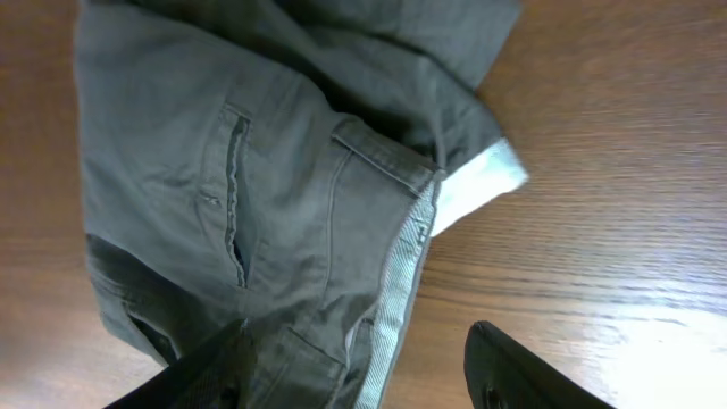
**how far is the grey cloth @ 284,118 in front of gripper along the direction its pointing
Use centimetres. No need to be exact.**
About 13 cm.

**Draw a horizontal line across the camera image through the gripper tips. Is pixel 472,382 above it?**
No.

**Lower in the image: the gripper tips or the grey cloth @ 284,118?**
The gripper tips.

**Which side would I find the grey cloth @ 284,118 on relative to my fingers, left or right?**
Left.

